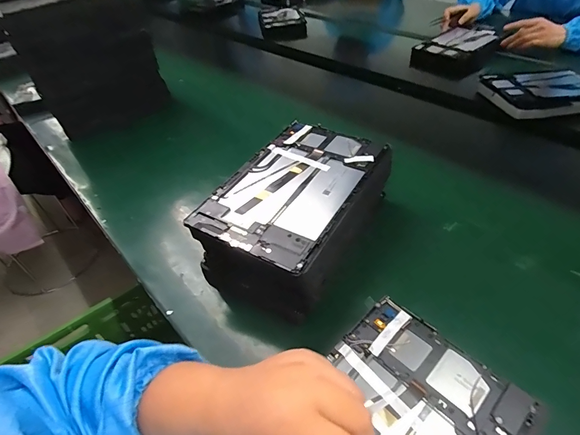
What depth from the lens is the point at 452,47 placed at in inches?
37.31

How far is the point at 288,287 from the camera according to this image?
1.303 ft

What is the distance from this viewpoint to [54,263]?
1461 mm

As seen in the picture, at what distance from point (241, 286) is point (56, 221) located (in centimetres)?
155.2

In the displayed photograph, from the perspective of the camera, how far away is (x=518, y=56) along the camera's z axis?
950mm

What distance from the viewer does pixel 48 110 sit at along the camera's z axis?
0.886m

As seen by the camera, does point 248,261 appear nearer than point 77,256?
Yes

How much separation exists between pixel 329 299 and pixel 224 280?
0.136m

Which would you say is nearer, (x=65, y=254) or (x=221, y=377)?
(x=221, y=377)

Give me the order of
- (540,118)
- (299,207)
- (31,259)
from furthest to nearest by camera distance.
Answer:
(31,259), (540,118), (299,207)

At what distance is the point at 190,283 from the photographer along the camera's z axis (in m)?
0.470

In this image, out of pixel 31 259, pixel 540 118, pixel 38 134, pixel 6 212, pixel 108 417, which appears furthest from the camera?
pixel 31 259

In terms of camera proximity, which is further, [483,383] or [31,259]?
[31,259]

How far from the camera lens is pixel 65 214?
165.2cm

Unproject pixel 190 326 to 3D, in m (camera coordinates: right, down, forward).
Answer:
(-0.120, 0.132, 0.426)

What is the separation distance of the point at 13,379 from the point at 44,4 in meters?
0.695

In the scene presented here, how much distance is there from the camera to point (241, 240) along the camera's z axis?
0.360 meters

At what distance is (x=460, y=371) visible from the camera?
0.997ft

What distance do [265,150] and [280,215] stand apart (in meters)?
0.128

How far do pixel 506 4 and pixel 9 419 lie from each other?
5.284ft

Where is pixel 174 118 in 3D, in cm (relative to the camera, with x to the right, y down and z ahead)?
(-30.7, -26.3, 93.4)

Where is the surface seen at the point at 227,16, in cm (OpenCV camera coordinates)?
(-30.5, -98.1, 171.4)

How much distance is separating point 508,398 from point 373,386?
0.347 ft
